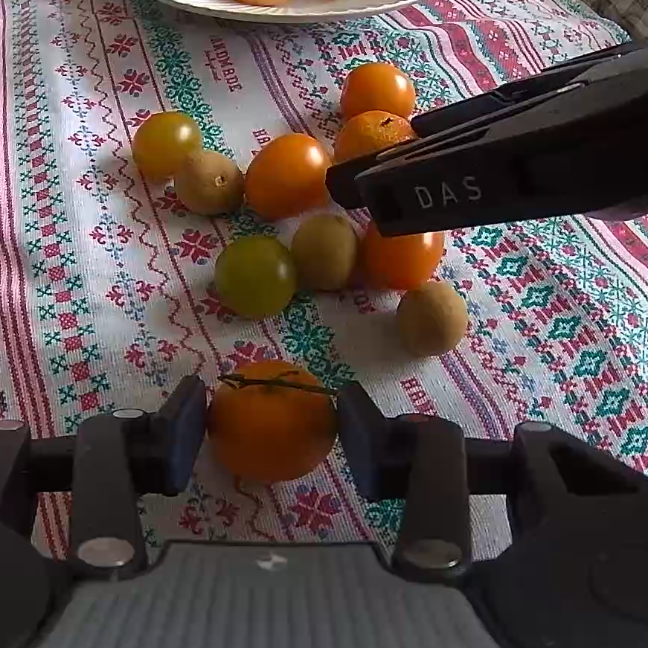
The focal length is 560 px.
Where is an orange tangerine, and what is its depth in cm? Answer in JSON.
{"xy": [271, 419], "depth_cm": 13.3}
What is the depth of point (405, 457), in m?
0.10
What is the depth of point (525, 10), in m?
0.34
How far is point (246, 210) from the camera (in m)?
0.23
